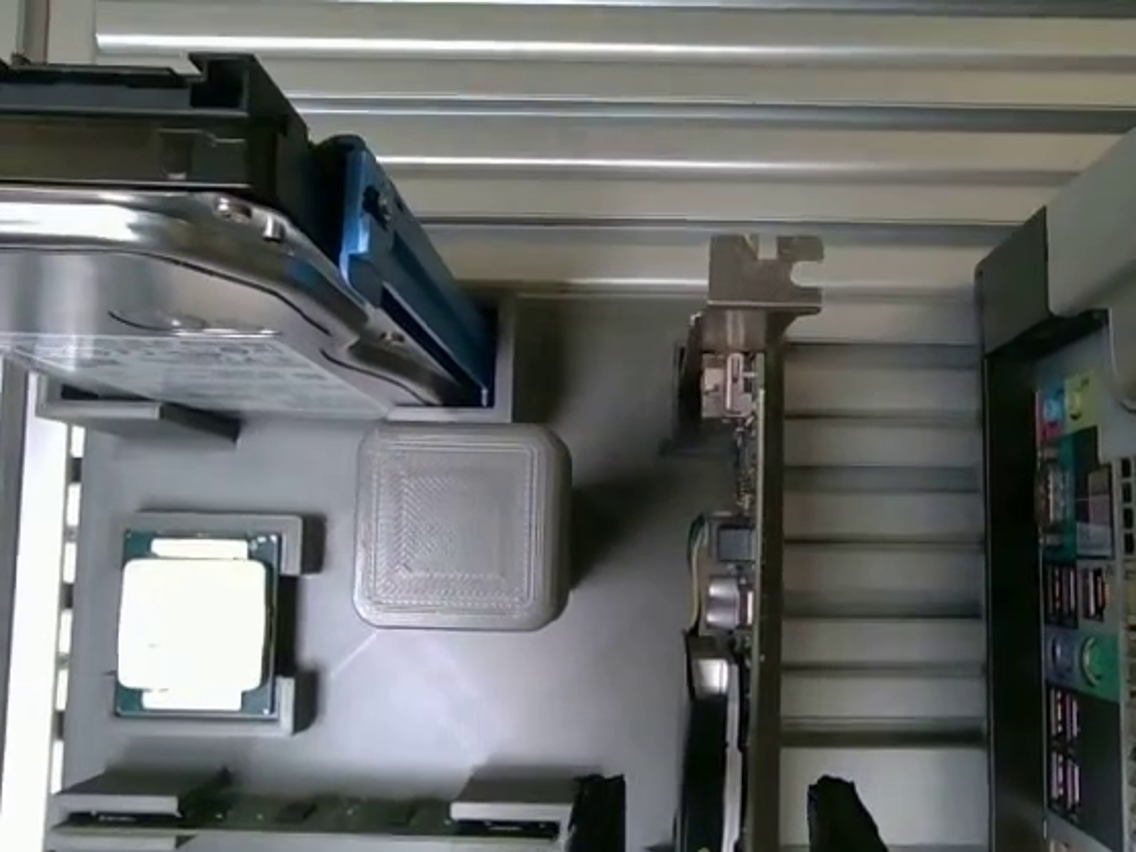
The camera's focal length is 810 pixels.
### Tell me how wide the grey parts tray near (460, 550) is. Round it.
around 3 centimeters

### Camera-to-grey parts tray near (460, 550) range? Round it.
around 11 centimeters

